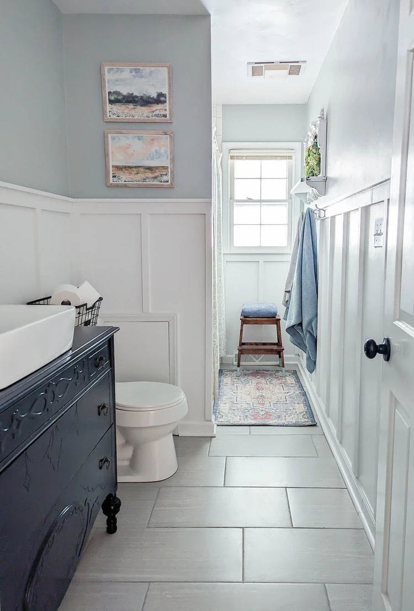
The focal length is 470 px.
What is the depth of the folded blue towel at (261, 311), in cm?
437.9
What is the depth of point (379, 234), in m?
1.852
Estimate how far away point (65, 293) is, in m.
2.250
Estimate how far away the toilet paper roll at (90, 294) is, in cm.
250.2
